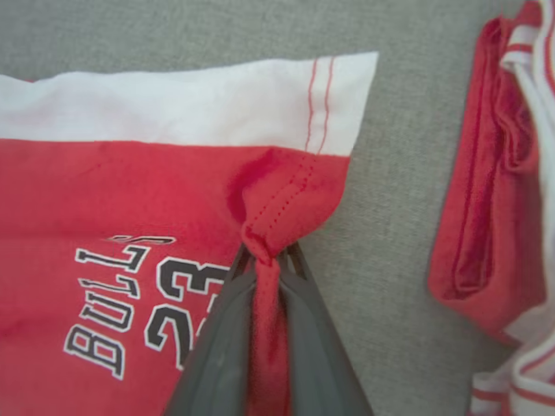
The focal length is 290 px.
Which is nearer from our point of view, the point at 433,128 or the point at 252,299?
the point at 252,299

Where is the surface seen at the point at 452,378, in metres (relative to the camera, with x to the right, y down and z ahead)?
(0.068, 0.067, 0.108)

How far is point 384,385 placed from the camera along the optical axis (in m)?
0.110

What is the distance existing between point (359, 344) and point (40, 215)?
0.469 feet

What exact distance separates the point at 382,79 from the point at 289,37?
48mm

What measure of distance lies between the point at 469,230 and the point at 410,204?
0.023 m

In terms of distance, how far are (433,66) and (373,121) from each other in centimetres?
4.0

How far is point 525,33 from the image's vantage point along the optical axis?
0.105 m

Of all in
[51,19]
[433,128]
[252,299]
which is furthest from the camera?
[51,19]

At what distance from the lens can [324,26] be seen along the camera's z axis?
13.3cm

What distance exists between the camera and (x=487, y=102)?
0.117 metres

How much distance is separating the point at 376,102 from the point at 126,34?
4.96 inches

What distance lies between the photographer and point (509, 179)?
0.105 m

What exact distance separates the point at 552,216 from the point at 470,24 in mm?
99

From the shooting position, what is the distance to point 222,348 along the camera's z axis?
0.058 meters

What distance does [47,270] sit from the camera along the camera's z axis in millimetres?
114

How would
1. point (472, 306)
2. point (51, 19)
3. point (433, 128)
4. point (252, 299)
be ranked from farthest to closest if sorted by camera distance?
point (51, 19), point (433, 128), point (472, 306), point (252, 299)

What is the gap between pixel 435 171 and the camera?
0.383 feet

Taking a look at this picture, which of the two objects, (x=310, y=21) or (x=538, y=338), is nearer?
(x=538, y=338)

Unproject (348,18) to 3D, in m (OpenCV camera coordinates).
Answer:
(0.034, -0.091, 0.133)

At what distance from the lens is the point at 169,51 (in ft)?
0.442

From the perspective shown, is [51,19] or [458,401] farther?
[51,19]

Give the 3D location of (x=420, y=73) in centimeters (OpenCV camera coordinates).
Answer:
(6.4, -6.1, 12.5)
